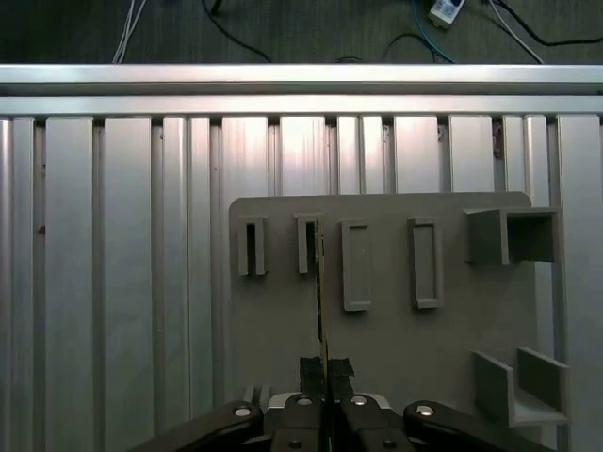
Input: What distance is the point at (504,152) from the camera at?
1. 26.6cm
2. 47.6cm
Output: 1
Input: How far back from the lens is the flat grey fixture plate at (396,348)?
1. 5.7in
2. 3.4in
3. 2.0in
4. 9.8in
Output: 4
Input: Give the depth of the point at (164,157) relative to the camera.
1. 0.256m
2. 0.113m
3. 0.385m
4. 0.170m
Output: 1
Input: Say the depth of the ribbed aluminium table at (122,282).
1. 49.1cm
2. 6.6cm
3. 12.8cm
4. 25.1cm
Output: 4
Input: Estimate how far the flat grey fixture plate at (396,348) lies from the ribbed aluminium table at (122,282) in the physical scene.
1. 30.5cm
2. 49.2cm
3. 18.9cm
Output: 3
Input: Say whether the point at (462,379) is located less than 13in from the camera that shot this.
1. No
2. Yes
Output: 2
